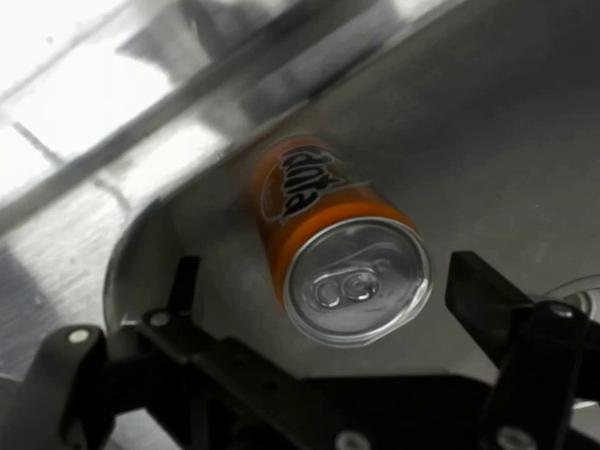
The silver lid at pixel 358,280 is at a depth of 16 cm.
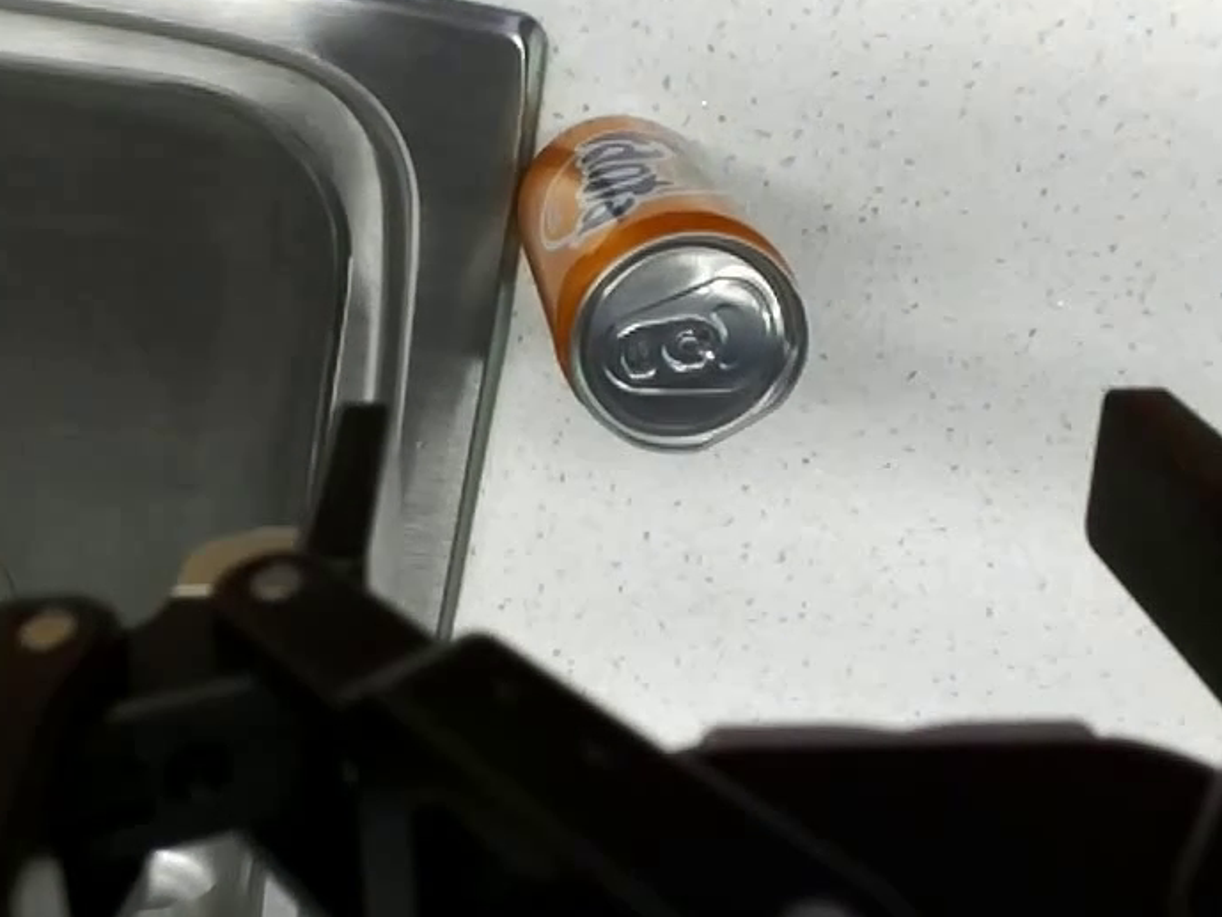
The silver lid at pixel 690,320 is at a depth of 29 cm.
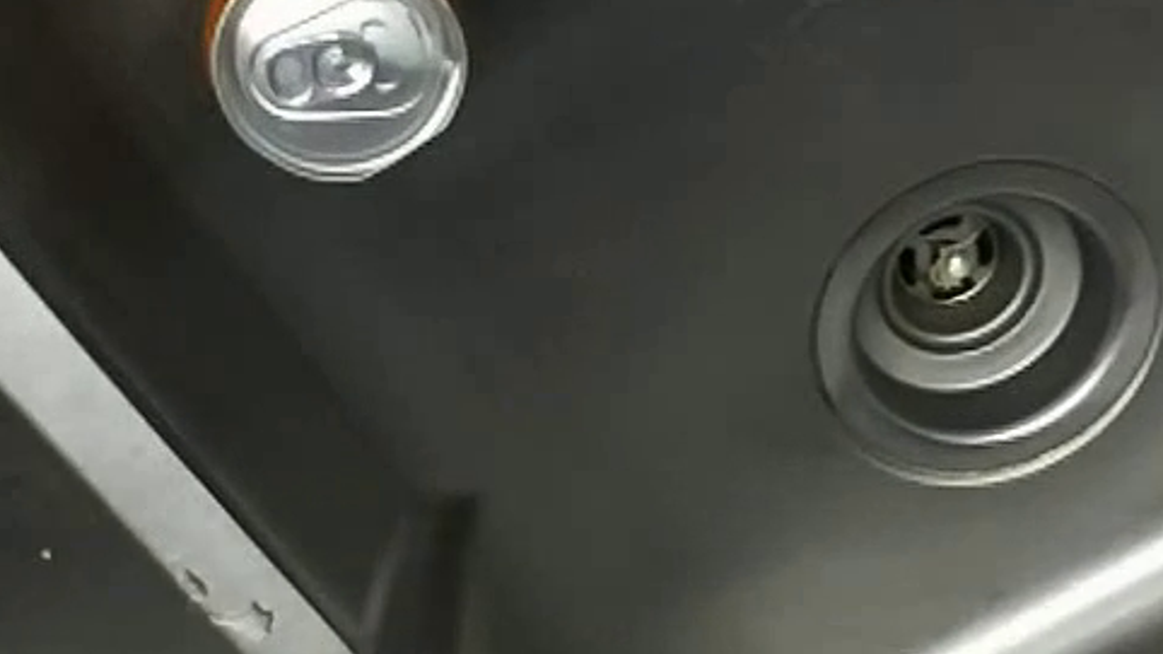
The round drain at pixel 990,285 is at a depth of 57 cm.
